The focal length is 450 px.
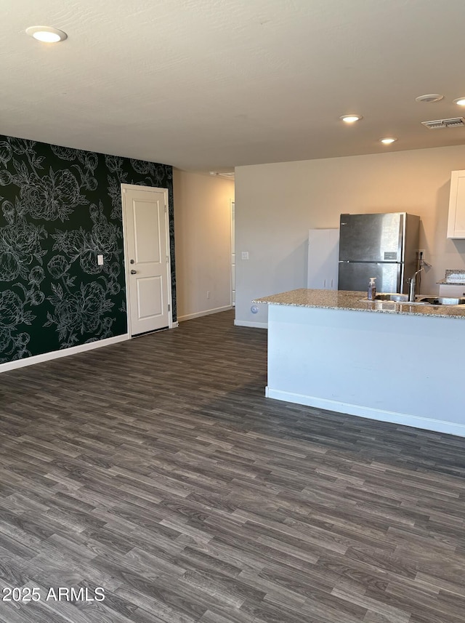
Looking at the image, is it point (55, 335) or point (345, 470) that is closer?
point (345, 470)

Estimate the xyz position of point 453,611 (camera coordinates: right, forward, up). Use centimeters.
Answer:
(86, 173, -117)

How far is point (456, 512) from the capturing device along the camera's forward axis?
234 cm

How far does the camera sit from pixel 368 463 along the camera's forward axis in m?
2.87

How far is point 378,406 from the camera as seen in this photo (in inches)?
140

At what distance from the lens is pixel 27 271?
497 cm

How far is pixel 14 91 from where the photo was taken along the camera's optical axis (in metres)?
3.21

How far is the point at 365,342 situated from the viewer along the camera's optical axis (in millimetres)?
3555

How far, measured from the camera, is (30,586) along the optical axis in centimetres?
187

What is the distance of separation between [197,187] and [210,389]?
4565mm

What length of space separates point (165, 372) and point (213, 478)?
2208 millimetres

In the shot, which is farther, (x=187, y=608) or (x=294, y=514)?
(x=294, y=514)

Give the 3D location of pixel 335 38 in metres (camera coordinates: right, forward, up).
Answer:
(0.55, 2.39, 1.46)

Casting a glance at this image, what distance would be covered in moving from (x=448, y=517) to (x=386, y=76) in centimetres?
269

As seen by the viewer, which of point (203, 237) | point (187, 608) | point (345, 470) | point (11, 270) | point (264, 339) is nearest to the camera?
point (187, 608)

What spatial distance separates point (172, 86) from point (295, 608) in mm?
3115

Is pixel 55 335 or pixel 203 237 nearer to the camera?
pixel 55 335

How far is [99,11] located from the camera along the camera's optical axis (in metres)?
2.10

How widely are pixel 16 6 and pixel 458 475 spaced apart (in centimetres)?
344

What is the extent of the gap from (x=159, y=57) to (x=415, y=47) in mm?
1458

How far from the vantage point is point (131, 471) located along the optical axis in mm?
2777

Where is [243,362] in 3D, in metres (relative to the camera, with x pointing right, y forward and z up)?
(0.12, 5.14, -0.59)

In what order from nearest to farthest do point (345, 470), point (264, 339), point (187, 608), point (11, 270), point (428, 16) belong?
1. point (187, 608)
2. point (428, 16)
3. point (345, 470)
4. point (11, 270)
5. point (264, 339)
